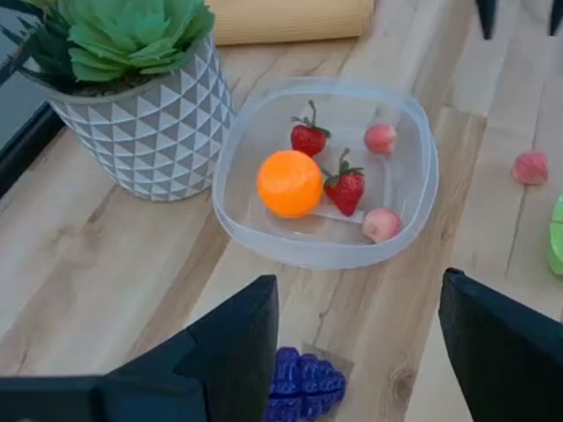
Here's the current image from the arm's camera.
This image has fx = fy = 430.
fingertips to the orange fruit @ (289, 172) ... 23.5 centimetres.
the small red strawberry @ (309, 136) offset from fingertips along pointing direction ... 28.1 centimetres.
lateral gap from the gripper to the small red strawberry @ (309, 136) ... Left: 1.7 centimetres.
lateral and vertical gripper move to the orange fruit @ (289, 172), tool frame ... Left: 3.1 centimetres, then down: 2.8 centimetres.
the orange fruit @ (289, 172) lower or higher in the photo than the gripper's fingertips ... Higher.
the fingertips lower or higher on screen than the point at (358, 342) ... Higher.
